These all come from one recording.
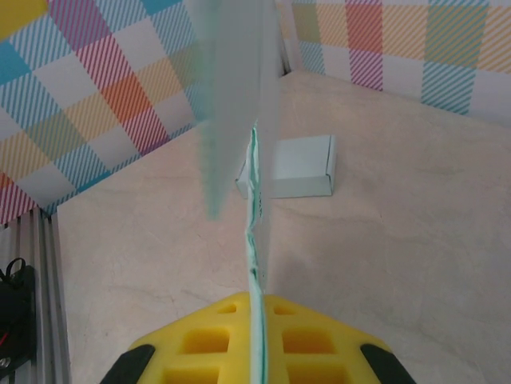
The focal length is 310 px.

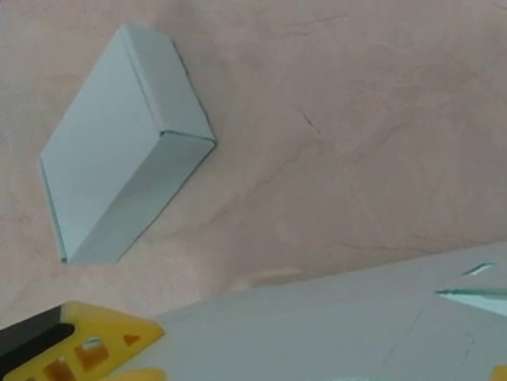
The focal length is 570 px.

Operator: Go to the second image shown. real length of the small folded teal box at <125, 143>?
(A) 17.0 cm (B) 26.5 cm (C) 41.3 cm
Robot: A
